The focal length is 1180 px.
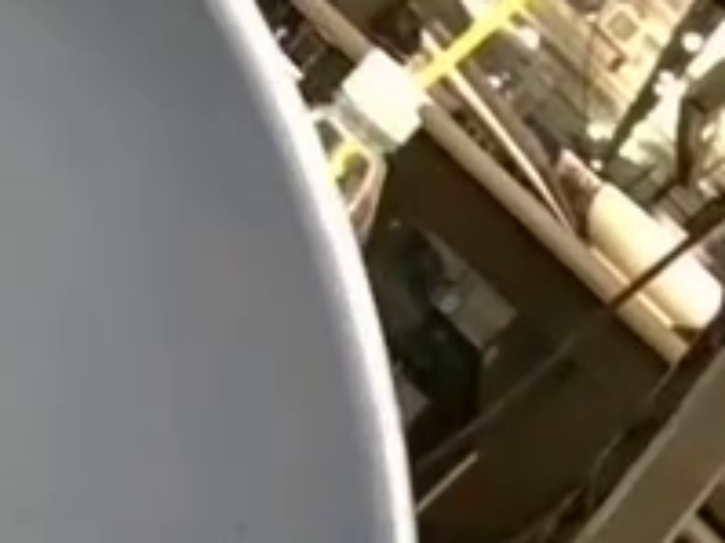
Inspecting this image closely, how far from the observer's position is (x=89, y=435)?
0.400 feet

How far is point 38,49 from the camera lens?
0.383 feet

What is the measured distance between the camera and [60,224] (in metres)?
0.12

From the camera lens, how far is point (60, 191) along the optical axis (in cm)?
11.9

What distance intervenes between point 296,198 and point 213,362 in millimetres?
20

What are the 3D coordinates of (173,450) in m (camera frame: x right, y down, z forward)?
(-0.019, 0.018, 0.115)

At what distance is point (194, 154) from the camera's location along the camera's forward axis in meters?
0.11

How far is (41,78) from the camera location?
4.62 inches

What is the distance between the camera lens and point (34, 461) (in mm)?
126

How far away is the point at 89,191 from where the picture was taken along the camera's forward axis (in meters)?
0.12

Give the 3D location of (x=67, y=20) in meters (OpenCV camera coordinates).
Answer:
(-0.028, -0.024, 0.114)

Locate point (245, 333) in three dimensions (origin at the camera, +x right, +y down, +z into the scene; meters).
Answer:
(-0.011, 0.006, 0.105)

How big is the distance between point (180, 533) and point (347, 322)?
0.03m

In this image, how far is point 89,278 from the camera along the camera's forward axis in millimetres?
119
